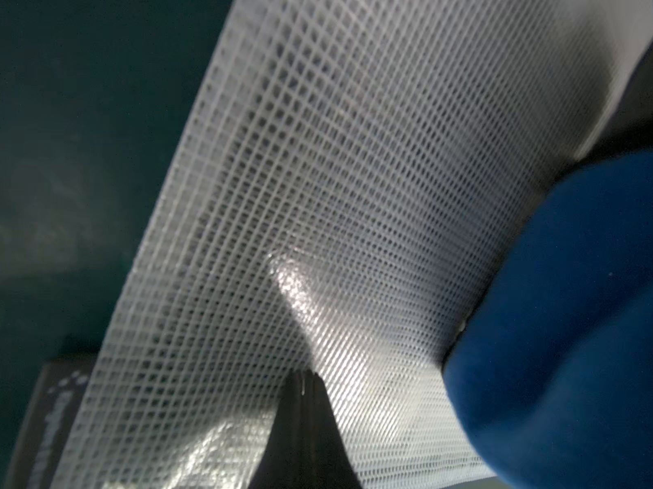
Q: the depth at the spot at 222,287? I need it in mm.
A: Approx. 69mm
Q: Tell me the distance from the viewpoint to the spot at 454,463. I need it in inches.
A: Approx. 6.7in
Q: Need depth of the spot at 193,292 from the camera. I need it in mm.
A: Approx. 66mm
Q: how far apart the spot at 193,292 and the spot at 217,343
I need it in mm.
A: Approx. 16mm
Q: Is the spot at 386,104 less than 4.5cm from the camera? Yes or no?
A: No
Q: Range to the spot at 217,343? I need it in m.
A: Approx. 0.073m
